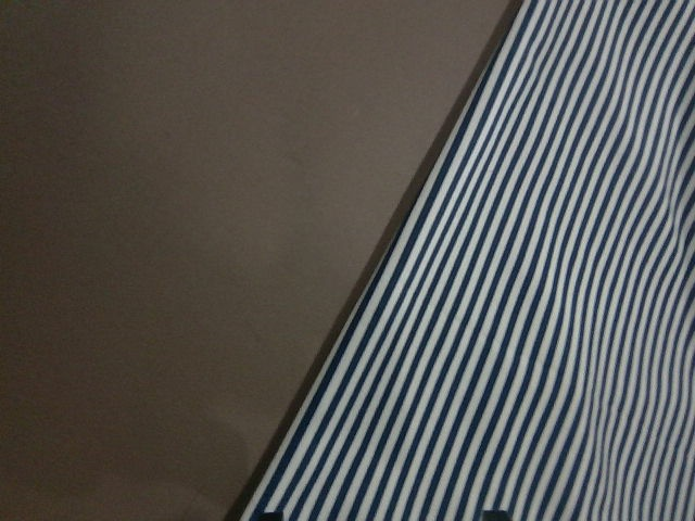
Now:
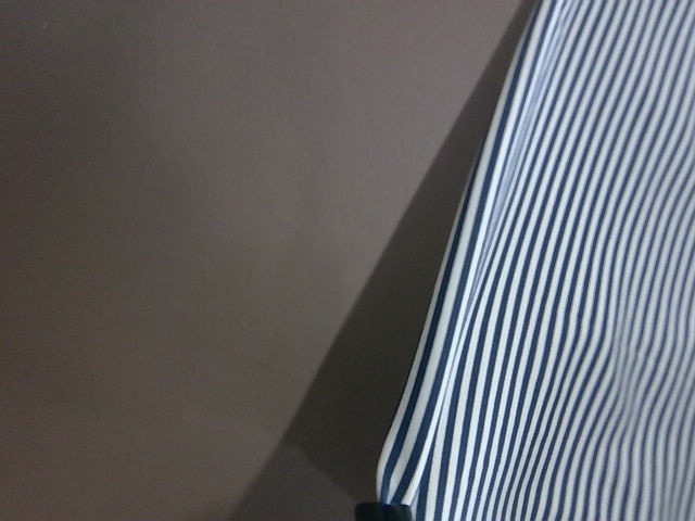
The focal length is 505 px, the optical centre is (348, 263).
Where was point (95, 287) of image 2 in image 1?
out of view
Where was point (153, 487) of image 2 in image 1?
out of view
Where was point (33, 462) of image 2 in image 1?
out of view
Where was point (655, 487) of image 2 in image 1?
out of view
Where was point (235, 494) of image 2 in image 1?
out of view
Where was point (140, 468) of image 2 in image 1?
out of view
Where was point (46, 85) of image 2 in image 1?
out of view
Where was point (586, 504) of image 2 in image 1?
out of view
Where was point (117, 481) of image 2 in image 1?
out of view
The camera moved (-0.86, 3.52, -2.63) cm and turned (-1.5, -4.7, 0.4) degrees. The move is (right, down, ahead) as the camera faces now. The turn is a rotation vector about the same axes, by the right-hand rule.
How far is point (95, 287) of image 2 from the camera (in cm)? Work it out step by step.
Same point in image 1: out of view, so can't triangulate
Depth by eye ≈ 18.4 cm
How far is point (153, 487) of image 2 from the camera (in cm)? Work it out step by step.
Same point in image 1: out of view, so can't triangulate
Depth by eye ≈ 18.4 cm
